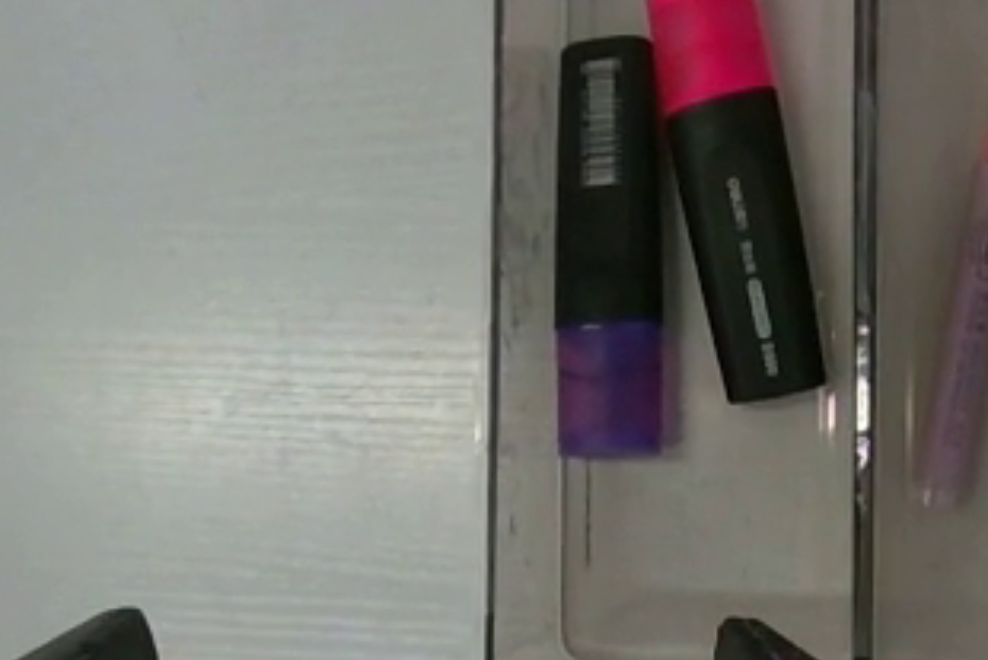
For my lab report, what is the width of the purple highlighter at (607, 240)? Use inches. Leave out the unit. 1.0
please estimate depth for the purple highlighter at (607, 240)
Use inches. Leave out the unit. 12.3
Can you see whether the table at (65, 208) or the pink highlighter at (734, 192) is farther from the camera? table
How long is the purple highlighter at (607, 240) in reality? Use inches. Leave out the unit. 4.2
